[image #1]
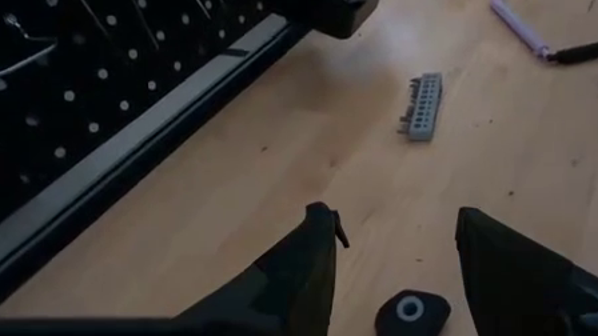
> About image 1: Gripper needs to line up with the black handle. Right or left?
Right
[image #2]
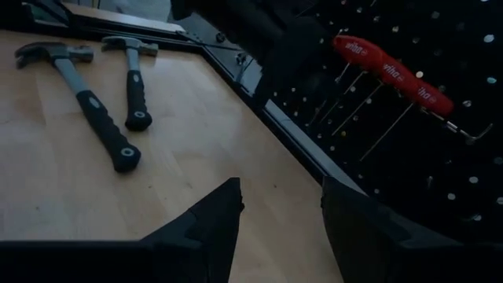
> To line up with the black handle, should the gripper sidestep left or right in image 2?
Left
